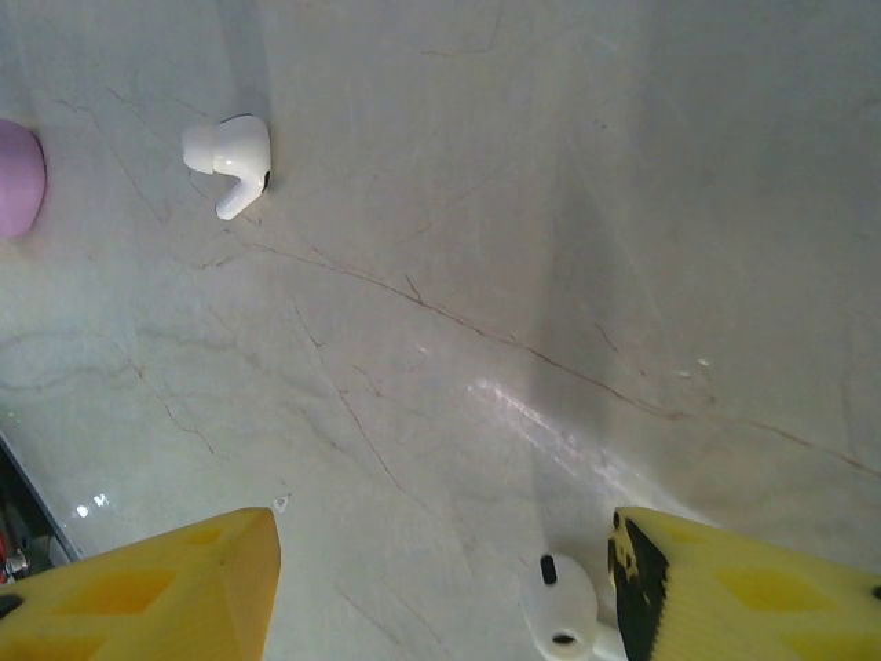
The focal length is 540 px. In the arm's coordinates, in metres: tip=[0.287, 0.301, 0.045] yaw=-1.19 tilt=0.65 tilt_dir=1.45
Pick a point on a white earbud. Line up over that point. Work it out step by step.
White earbud: pixel (230, 148)
Going straight down, the gripper lands at: (525, 469)
Error right in the picture ≈ -0.078 m
Error up in the picture ≈ 0.075 m
Picture right, in the arm's axes = (cos(yaw), sin(yaw)) = (cos(-1.19), sin(-1.19)) = (0.372, -0.928)
Picture up, in the arm's axes = (-sin(yaw), cos(yaw)) = (0.928, 0.372)
Move = error right × picture right + error up × picture up = -0.078 × (0.372, -0.928) + 0.075 × (0.928, 0.372) = (0.041, 0.100) m
Target = tip + move = (0.287, 0.301) + (0.041, 0.100) = (0.328, 0.401) m
Length of the move = √(0.041² + 0.100²) = 0.108 m
Lined up before the move (within 0.02 m)? 0.108 ≥ 0.02, so no
